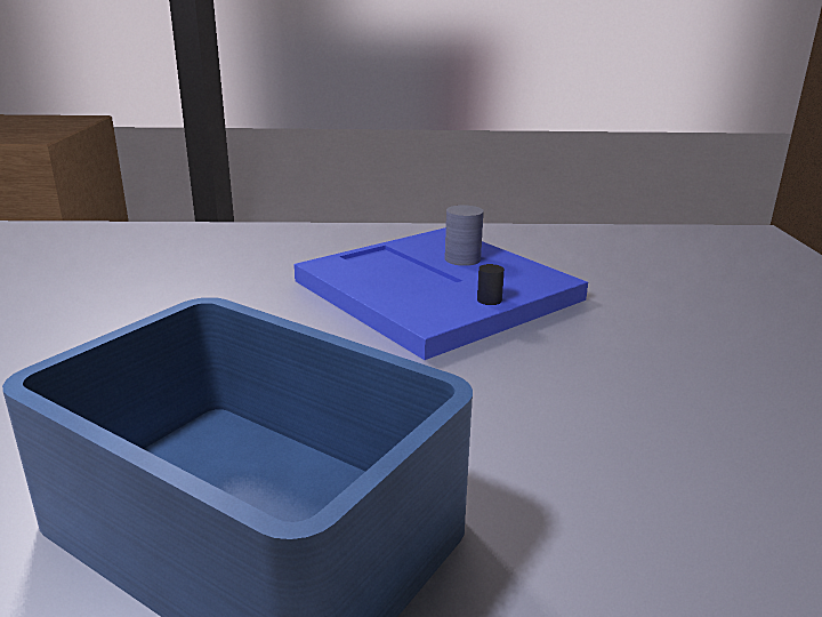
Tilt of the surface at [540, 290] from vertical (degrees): 89
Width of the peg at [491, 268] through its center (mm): 18
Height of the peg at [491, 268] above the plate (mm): 24
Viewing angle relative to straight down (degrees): 66
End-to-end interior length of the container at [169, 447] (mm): 154
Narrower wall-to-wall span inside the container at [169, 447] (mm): 101
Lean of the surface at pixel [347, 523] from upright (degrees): 0
